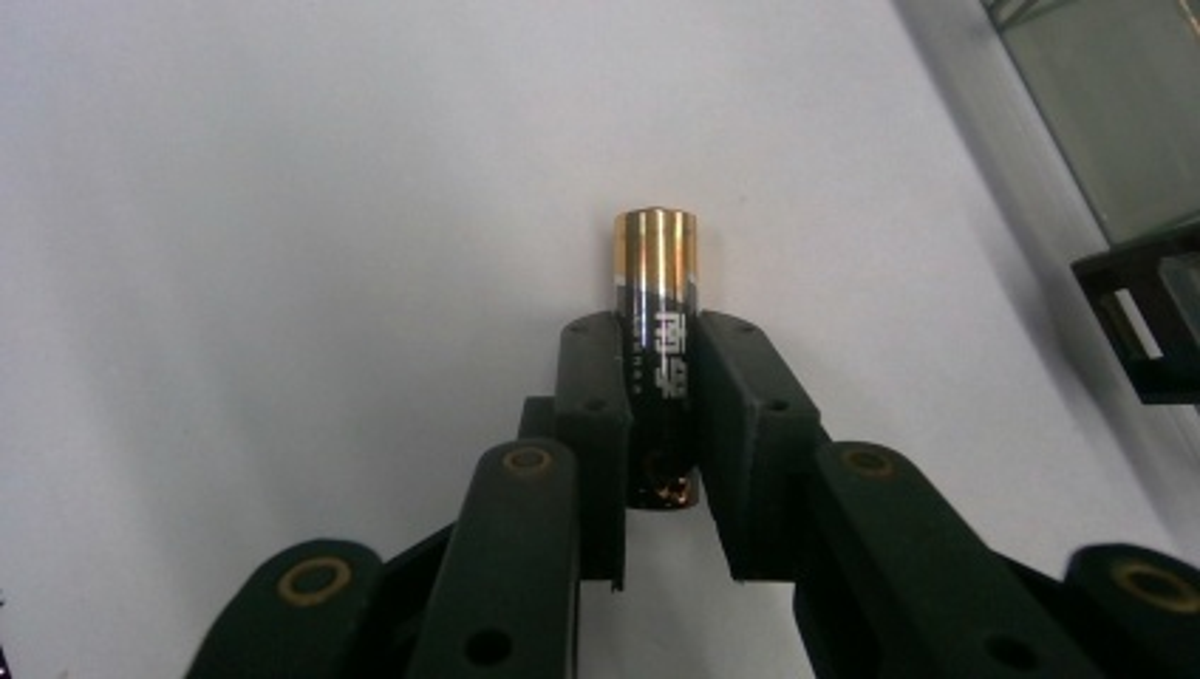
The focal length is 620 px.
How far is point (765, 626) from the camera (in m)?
0.11
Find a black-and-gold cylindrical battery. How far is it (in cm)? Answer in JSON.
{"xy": [655, 230], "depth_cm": 8.9}
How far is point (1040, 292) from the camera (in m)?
0.11
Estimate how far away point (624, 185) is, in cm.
11.4
